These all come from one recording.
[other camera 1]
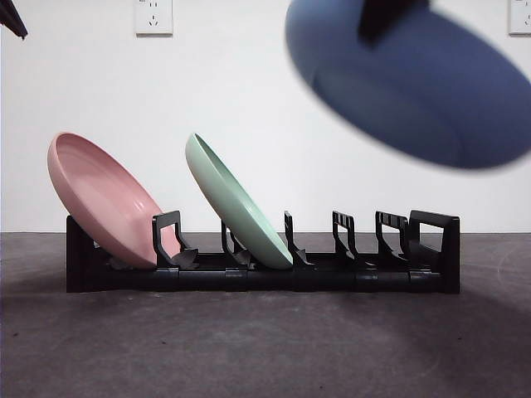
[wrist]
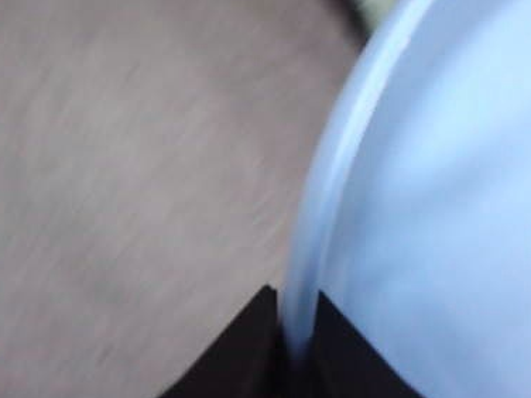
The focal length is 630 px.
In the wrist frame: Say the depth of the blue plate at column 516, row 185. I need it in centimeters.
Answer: 17.4 centimetres
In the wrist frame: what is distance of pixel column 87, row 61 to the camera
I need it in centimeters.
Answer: 31.7 centimetres
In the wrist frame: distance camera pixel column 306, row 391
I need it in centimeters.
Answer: 10.3 centimetres
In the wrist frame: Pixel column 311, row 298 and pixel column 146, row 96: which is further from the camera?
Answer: pixel column 146, row 96
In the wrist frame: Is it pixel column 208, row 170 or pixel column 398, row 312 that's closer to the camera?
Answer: pixel column 398, row 312
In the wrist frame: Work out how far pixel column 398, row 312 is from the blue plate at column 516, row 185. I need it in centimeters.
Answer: 4.9 centimetres
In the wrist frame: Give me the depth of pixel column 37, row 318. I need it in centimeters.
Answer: 28.1 centimetres
